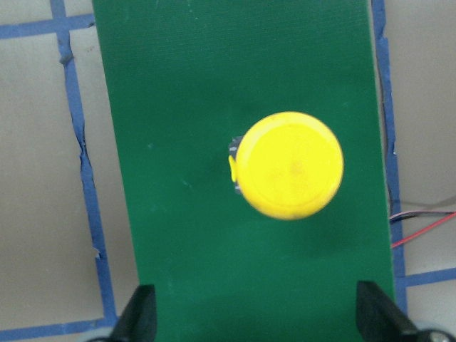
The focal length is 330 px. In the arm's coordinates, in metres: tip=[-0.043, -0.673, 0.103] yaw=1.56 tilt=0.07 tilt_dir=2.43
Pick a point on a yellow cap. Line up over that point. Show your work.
Yellow cap: at (287, 169)
Spot straight below the gripper: (247, 266)
Gap right in the image ~ 0.011 m
Gap up in the image ~ 0.060 m
Image right, in the arm's axes = (cos(yaw), sin(yaw)) = (cos(1.56), sin(1.56)) = (0.011, 1.000)
Image up, in the arm's axes = (-sin(yaw), cos(yaw)) = (-1.000, 0.011)
Move = gap right * image right + gap up * image up = 0.011 * (0.011, 1.000) + 0.060 * (-1.000, 0.011) = (-0.060, 0.012) m
New position = tip + move = (-0.043, -0.673) + (-0.060, 0.012) = (-0.103, -0.661) m
Length of the move = sqrt((-0.060)**2 + 0.012**2) = 0.061 m
Lined up to begin with (within 0.02 m)? 0.061 >= 0.02, so no
